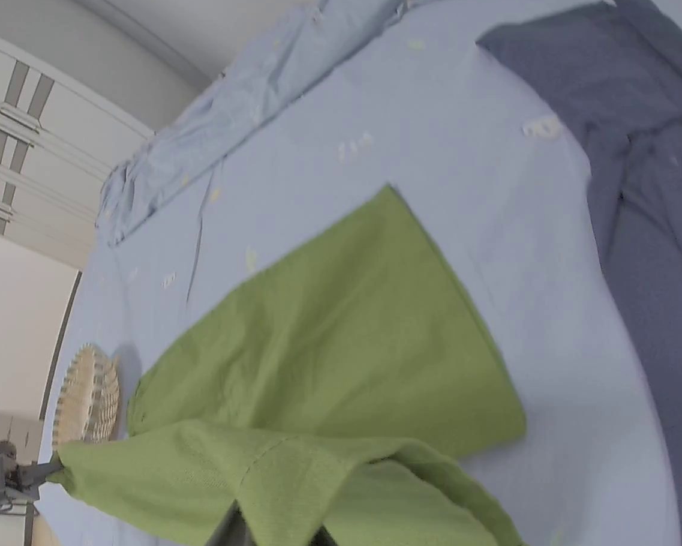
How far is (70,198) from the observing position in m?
1.33

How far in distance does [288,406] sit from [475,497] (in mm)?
176

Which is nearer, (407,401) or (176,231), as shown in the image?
(407,401)

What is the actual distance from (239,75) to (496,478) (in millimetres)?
847

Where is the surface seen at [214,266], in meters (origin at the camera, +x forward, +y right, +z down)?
(0.467, -0.197, -0.014)

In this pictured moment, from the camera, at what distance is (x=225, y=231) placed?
19.36 inches

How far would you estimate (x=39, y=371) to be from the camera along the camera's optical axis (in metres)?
2.21

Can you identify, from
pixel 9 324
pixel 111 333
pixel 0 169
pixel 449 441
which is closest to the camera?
pixel 449 441

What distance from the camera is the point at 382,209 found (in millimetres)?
338

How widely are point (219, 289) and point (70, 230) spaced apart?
1920mm

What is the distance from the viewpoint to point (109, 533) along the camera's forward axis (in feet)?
1.02

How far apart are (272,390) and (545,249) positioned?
0.884 feet

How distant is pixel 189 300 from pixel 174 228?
25.1 cm

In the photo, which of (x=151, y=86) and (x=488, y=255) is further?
(x=151, y=86)

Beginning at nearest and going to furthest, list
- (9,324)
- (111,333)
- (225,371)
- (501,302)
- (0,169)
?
(501,302) < (225,371) < (111,333) < (0,169) < (9,324)

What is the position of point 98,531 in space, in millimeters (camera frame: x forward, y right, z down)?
(326, -431, 468)

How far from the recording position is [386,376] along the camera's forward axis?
24.4cm

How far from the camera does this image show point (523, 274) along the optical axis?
0.788 feet

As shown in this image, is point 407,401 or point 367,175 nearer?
point 407,401

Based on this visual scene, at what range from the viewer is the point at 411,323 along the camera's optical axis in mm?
262

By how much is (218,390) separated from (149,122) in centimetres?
128.4

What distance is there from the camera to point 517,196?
0.891 ft

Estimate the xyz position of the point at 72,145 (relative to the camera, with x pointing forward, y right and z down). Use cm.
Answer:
(106.7, -116.1, -66.1)
